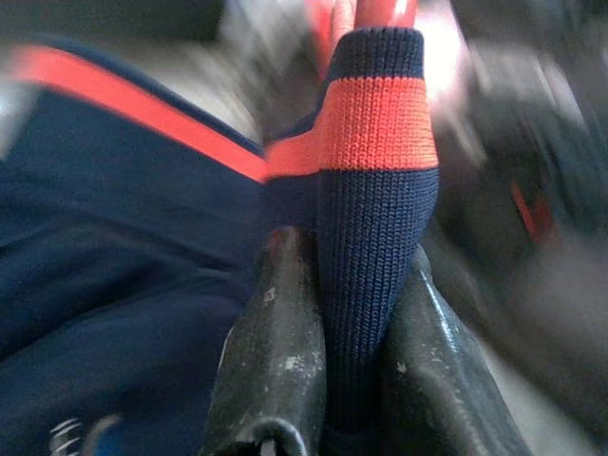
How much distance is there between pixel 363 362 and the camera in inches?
2.47

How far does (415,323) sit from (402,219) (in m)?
0.02

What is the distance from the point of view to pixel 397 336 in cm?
6.1

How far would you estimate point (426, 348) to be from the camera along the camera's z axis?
57 mm

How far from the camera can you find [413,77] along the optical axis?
5.9cm

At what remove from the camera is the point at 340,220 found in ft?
0.20

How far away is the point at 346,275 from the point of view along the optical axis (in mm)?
60

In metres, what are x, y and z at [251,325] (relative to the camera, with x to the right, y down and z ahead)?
(-0.009, 0.016, 0.062)

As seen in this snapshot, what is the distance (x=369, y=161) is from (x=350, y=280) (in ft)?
0.06

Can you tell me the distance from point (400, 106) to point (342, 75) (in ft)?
0.03

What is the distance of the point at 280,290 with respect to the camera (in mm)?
66

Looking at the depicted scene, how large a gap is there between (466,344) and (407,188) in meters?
0.03

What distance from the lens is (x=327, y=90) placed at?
64mm

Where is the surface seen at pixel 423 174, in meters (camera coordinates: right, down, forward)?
(0.018, -0.009, 0.061)

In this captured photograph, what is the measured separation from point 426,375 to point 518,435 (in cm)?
1.4

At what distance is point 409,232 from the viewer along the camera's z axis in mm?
60

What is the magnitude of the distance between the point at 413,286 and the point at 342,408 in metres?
0.02

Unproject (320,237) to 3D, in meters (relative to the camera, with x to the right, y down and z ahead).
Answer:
(0.002, 0.001, 0.063)
